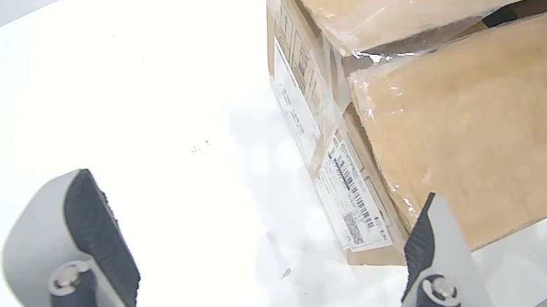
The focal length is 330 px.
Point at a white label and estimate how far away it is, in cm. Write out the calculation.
Pixel: (352, 210)
Edges: (325, 155), (370, 248)
Apparent span = √((370 - 325)² + (248 - 155)²) = 103 px
True span ≈ 8.3 cm
Depth = focal length × true span / apparent span = 330 × 8.3 / 103 = 26.6 cm
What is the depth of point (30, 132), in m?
0.378
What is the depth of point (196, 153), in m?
0.369
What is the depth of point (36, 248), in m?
0.082
